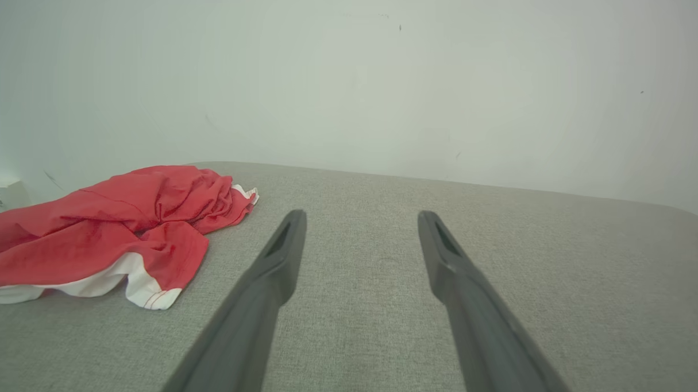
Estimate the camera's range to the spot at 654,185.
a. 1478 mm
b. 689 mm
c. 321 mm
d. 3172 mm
b.
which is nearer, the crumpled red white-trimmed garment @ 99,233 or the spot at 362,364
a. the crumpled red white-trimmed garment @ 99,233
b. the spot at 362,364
b.
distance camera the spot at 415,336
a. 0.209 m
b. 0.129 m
a.
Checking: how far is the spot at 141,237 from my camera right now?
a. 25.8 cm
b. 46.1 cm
a.
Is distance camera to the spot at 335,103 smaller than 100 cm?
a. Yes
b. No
a.
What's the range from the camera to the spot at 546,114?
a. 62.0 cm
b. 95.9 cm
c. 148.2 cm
a.
